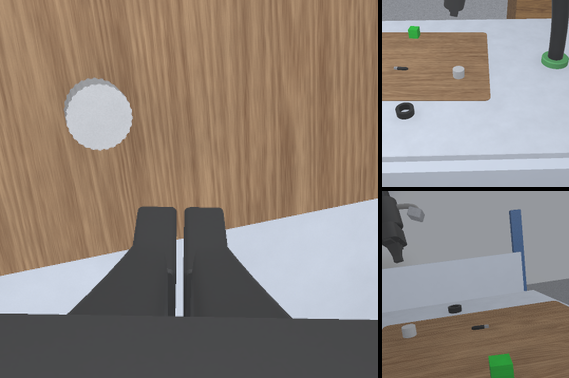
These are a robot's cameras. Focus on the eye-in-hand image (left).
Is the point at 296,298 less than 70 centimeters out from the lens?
Yes.
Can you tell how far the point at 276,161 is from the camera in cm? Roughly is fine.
35 centimeters.
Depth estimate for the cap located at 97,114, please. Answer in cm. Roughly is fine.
28 centimeters.
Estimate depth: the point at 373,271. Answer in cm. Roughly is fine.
41 centimeters.
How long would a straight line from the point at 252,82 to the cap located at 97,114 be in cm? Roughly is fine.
11 centimeters.
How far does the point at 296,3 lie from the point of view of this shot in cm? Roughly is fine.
32 centimeters.
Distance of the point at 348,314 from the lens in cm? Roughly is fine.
42 centimeters.
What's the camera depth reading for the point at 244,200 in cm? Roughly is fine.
35 centimeters.
